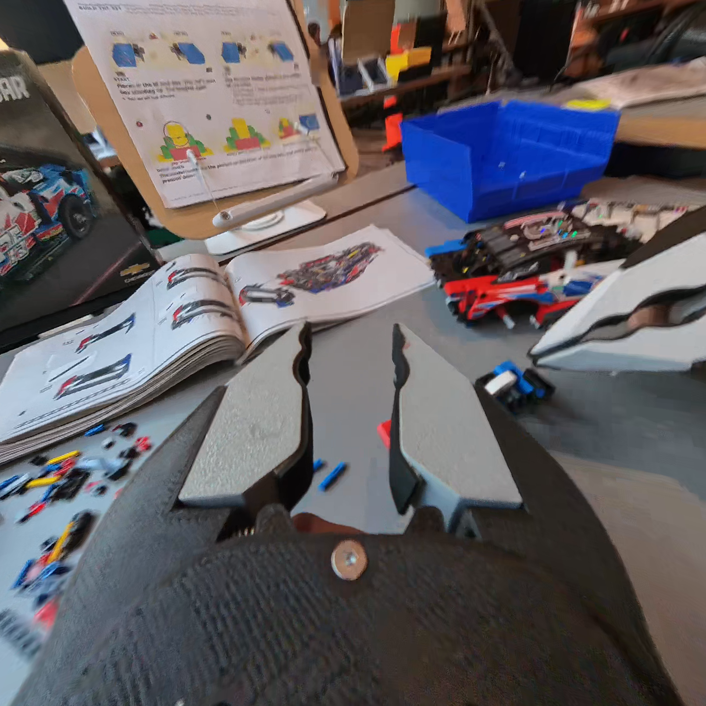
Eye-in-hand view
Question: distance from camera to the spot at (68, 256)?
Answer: It's roughly 415 mm from the lens.

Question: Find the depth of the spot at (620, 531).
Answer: Roughly 167 mm from the viewpoint.

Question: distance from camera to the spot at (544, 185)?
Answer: The depth is 420 mm.

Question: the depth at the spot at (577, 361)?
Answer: About 163 mm.

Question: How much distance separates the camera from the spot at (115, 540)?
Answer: The camera is 56 mm from the spot at (115, 540).

